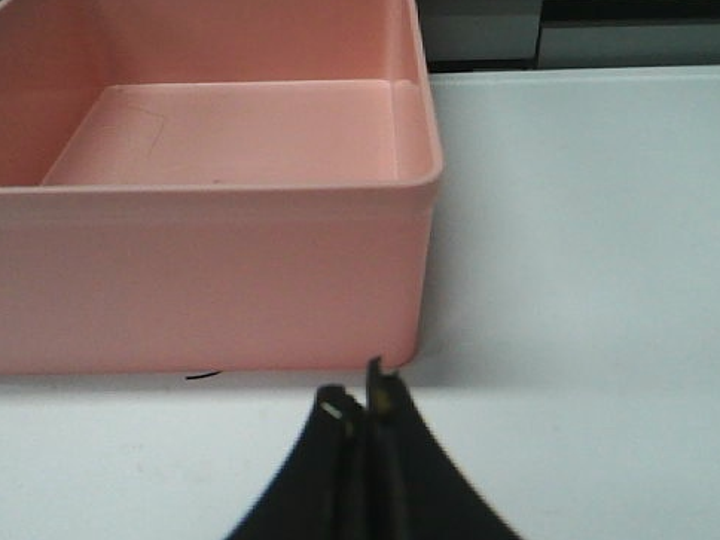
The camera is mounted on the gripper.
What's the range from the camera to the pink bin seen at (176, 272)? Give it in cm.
28 centimetres
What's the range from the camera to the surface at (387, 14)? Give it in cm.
52 centimetres
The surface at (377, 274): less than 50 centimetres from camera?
Yes
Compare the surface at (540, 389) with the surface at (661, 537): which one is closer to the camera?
The surface at (661, 537)
